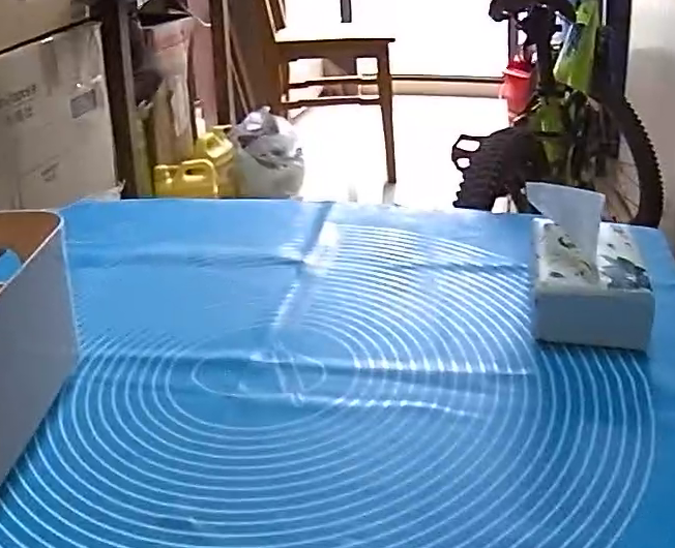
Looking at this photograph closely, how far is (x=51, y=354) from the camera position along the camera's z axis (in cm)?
50.2

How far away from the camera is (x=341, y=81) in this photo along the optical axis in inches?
96.67

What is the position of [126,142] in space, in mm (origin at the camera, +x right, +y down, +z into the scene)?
(-420, -277, 1516)

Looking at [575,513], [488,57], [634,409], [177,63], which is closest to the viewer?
[575,513]

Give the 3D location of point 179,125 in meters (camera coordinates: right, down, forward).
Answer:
(-0.383, -0.374, 1.864)

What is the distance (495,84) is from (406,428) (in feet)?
9.76

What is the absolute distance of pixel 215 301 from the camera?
25.28 inches

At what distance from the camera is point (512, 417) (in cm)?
48.5

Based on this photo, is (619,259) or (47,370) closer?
(47,370)

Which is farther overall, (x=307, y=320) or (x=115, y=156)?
(x=115, y=156)

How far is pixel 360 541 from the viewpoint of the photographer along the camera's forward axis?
15.32 inches

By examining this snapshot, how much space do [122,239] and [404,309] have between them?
32.4cm

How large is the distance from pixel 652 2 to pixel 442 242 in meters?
1.40

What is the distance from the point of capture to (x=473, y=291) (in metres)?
0.65

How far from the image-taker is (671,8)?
1.58m

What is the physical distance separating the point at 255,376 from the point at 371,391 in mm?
84

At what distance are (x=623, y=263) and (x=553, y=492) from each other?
22.3cm

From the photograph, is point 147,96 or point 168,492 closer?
point 168,492

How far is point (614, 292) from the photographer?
0.54 meters

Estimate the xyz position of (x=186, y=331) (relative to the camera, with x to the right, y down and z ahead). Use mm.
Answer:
(-118, 43, 600)

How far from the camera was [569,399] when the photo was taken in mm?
499

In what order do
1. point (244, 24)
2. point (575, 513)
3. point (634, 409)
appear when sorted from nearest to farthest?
point (575, 513) → point (634, 409) → point (244, 24)

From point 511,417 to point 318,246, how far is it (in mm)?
305
